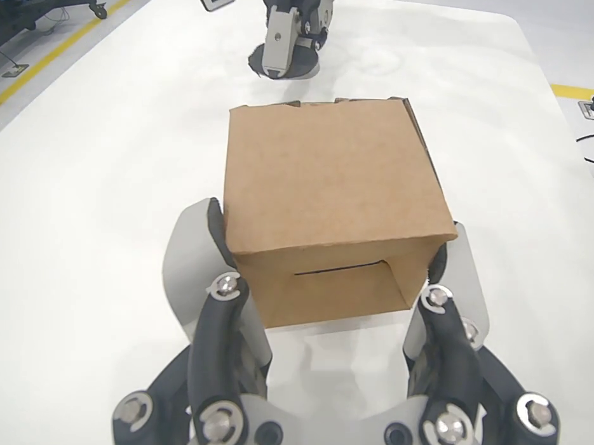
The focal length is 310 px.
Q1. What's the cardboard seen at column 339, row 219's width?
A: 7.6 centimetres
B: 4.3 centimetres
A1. A: 7.6 centimetres

